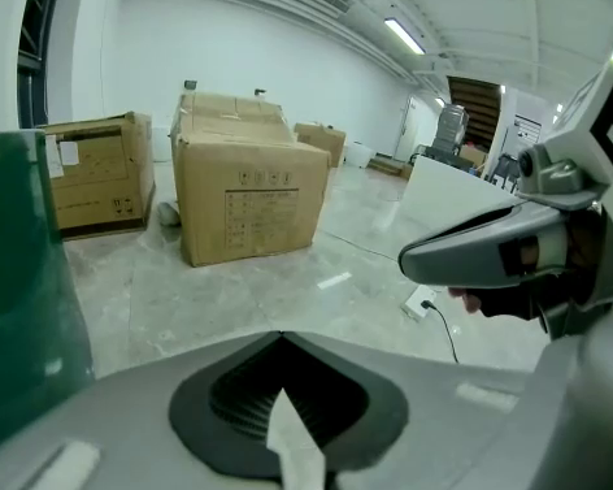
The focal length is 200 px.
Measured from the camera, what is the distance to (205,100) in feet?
2.239

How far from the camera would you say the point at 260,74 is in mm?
2214

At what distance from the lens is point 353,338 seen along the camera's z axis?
577 mm

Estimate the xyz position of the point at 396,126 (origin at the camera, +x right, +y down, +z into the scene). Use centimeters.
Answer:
(242.9, -301.4, 447.2)

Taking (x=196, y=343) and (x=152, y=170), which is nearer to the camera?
(x=196, y=343)

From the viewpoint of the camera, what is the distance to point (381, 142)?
14.567 ft

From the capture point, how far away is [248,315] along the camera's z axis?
0.557 m

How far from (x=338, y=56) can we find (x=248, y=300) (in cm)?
411.9

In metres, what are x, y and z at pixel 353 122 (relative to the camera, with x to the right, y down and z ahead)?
(1.049, -2.516, 3.661)

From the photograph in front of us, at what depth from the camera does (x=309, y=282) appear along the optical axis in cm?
74.1

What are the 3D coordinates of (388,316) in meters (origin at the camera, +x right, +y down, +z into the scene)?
(0.301, 0.258, 0.681)

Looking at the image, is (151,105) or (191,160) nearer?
(191,160)

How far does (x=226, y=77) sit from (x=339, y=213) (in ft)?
8.158

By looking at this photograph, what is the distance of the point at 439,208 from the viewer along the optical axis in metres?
1.523

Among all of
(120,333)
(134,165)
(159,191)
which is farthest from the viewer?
(159,191)

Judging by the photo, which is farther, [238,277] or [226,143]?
[238,277]

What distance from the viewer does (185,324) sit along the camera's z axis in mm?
465

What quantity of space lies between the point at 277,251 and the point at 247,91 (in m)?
2.741

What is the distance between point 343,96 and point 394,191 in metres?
2.198

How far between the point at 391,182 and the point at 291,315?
3.335m

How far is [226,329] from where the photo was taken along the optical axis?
0.495 metres

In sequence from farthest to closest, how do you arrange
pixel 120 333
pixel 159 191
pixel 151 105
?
1. pixel 151 105
2. pixel 159 191
3. pixel 120 333

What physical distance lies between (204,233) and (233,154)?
0.904 feet
